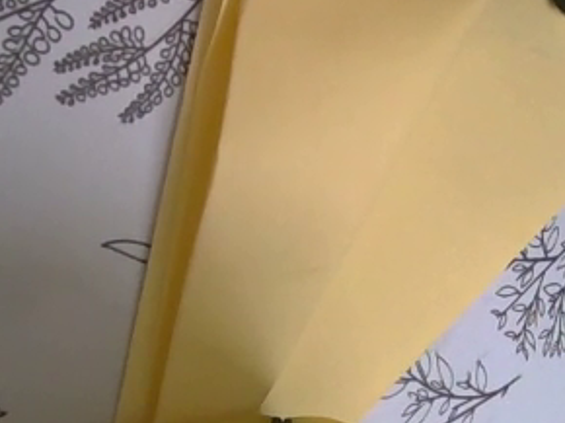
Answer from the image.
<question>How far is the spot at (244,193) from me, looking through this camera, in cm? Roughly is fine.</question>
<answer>~9 cm</answer>
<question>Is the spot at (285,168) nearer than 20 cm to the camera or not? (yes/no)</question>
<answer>Yes</answer>
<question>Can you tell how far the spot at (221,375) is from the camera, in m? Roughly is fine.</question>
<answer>~0.09 m</answer>
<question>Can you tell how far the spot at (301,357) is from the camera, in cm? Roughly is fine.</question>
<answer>~10 cm</answer>
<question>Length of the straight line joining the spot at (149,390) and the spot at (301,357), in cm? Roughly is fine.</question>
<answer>~2 cm</answer>
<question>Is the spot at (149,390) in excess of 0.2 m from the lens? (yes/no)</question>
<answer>No</answer>
